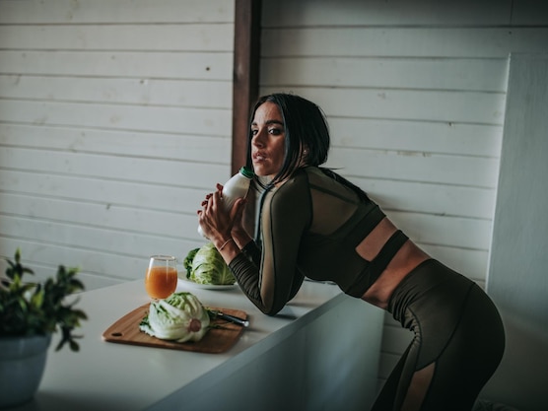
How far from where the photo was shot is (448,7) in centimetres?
237

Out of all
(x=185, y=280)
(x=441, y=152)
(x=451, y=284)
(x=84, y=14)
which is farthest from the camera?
(x=84, y=14)

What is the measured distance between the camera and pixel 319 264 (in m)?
1.59

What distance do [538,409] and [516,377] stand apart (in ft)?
0.49

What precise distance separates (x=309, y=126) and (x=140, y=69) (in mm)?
1591

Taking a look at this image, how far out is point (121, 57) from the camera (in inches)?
121

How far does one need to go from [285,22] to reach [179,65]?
0.60 meters

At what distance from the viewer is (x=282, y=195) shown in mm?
1547

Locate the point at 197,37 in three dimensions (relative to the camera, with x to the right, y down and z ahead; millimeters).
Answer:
(-375, -822, 2865)

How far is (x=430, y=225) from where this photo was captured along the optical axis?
248cm

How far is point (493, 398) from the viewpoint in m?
2.37

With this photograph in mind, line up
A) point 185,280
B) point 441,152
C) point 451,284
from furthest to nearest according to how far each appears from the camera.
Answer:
point 441,152 > point 185,280 > point 451,284

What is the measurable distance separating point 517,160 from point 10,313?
195 cm

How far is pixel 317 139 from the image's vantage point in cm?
173

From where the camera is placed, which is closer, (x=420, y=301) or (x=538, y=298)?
(x=420, y=301)

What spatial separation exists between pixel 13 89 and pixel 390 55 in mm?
2194

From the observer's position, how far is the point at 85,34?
3.15m

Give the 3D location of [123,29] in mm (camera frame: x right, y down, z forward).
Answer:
(-783, -920, 3051)

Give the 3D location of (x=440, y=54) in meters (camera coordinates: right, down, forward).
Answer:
(0.69, -0.62, 2.40)

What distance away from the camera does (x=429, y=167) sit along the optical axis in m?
2.46

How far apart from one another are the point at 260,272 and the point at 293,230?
0.17 meters

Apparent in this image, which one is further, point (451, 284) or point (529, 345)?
point (529, 345)

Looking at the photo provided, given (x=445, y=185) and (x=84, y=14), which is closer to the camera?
(x=445, y=185)
